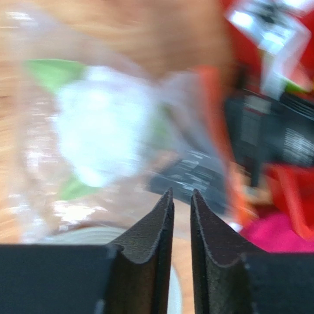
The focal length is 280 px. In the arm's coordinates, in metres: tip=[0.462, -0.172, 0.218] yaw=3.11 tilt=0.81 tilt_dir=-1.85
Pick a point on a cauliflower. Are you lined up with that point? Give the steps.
Cauliflower: at (97, 124)
Spot straight below the gripper: (142, 158)
Offset right in the picture: about -0.050 m
Offset up in the picture: about 0.040 m
Picture right, in the arm's axes = (cos(yaw), sin(yaw)) = (cos(3.11), sin(3.11)) = (-1.000, 0.032)
Picture up, in the arm's axes = (-sin(yaw), cos(yaw)) = (-0.032, -1.000)
Move = offset right * picture right + offset up * picture up = -0.050 * (-1.000, 0.032) + 0.040 * (-0.032, -1.000) = (0.049, -0.042) m
New position = tip + move = (0.462, -0.172) + (0.049, -0.042) = (0.511, -0.214) m
Distance to move = sqrt(0.049^2 + (-0.042)^2) = 0.065 m
Lined up (within 0.02 m)? 0.065 >= 0.02, so no
